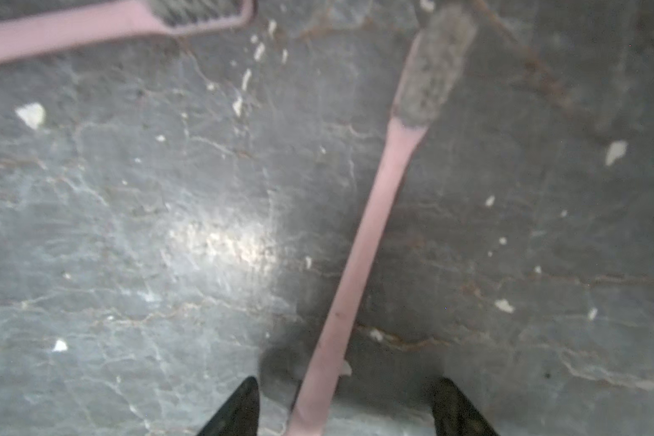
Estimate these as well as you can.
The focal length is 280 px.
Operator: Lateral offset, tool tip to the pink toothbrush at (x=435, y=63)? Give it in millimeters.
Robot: Right 20 mm.
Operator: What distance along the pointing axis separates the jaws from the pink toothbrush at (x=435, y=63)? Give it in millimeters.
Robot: 16 mm.
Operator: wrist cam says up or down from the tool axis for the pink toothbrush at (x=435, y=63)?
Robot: Up.
